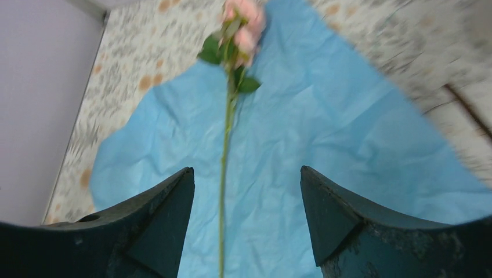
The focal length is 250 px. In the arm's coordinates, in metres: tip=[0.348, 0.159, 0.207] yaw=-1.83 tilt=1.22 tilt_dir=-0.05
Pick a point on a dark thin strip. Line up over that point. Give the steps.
Dark thin strip: at (448, 87)
Going straight down, the gripper lands at: (324, 195)
Gap right in the image ≈ 0.148 m
Gap up in the image ≈ 0.115 m
Image right, in the arm's axes = (cos(yaw), sin(yaw)) = (cos(-1.83), sin(-1.83)) = (-0.256, -0.967)
Image up, in the arm's axes = (-sin(yaw), cos(yaw)) = (0.967, -0.256)
Move = gap right × image right + gap up × image up = 0.148 × (-0.256, -0.967) + 0.115 × (0.967, -0.256) = (0.073, -0.173) m
Target = tip + move = (0.348, 0.159) + (0.073, -0.173) = (0.421, -0.014) m
Length of the move = √(0.073² + (-0.173)²) = 0.188 m
Lined up before the move (within 0.02 m)? 0.188 ≥ 0.02, so no
